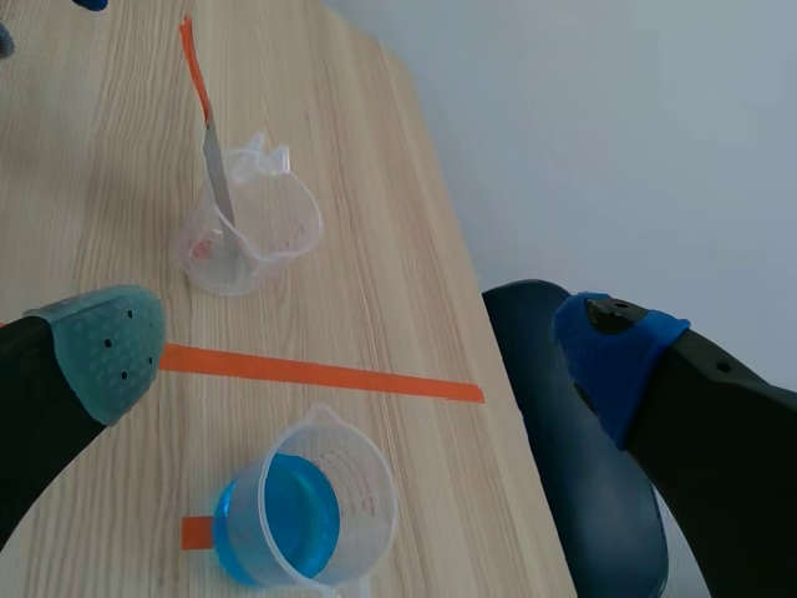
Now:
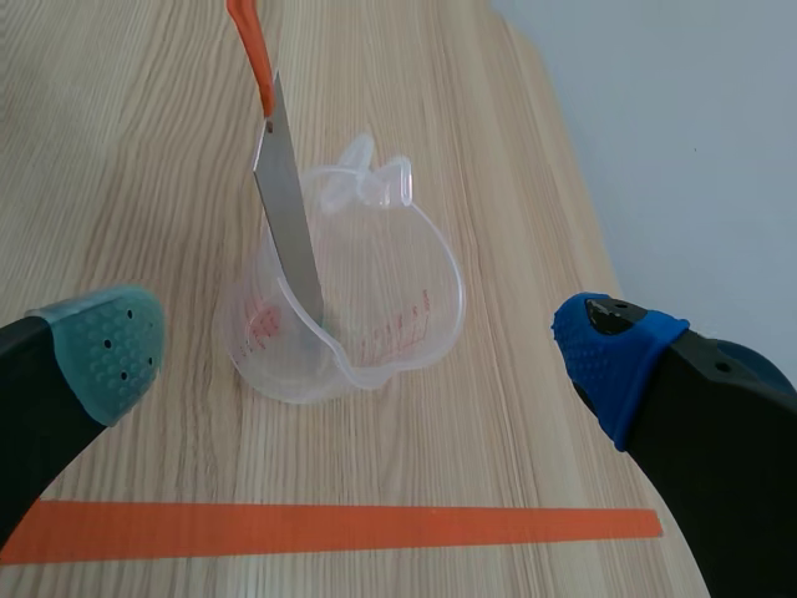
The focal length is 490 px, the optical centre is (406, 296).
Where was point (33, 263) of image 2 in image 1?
[55, 210]
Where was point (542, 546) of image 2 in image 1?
[393, 396]
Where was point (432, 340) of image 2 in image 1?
[303, 247]
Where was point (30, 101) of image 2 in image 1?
[36, 111]
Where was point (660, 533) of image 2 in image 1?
[482, 401]
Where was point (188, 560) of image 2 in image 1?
[166, 372]
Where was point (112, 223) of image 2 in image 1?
[98, 188]
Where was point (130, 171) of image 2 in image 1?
[105, 156]
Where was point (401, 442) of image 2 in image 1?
[294, 326]
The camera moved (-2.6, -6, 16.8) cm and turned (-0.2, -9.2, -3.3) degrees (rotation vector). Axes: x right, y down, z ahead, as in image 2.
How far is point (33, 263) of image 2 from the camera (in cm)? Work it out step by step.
In image 1: (55, 210)
Lens distortion: small
With the camera's turn undone = (55, 210) rotated by (0.2, 9.2, 3.3) degrees = (167, 200)
Parallax in x = 167 - 33 = 134 px
Pixels from centre = 167 - 406 = -239 px
Depth = (focal length * move right - pixels from centre * move ahead) / parallax = (490 * (-2.6) - (-239) * 16.8) / 134 = (-1274 - (-4015.2)) / 134 = 2741.2 / 134 = 20.5 cm
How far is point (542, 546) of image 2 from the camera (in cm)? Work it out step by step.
In image 1: (393, 396)
Lens distortion: small
With the camera's turn undone = (393, 396) rotated by (0.2, 9.2, 3.3) degrees = (466, 396)
Parallax in y = 396 - 546 = -150 px
Pixels from centre = 396 - 296 = 100 px
Depth = (focal length * move down - pixels from centre * move ahead) / parallax = (490 * (-6) - 100 * 16.8) / (-150) = (-2940 - 1680) / (-150) = -4620 / (-150) = 30.8 cm
